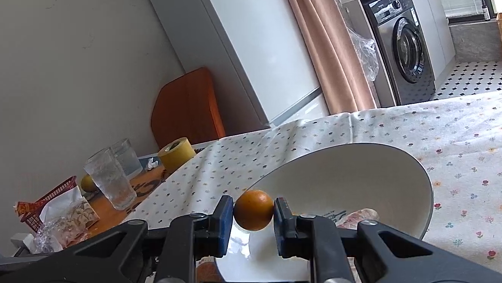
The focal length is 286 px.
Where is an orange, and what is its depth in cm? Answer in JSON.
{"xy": [253, 210], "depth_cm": 12.9}
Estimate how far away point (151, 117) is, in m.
1.36
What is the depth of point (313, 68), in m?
1.19
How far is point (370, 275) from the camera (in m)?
0.07
